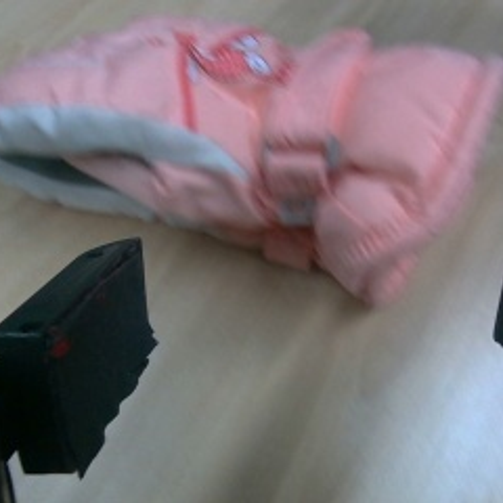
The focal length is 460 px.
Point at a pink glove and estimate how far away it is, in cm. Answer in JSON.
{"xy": [298, 151], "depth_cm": 14.9}
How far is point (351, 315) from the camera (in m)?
0.207
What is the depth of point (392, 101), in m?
0.145
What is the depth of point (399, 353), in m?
0.200
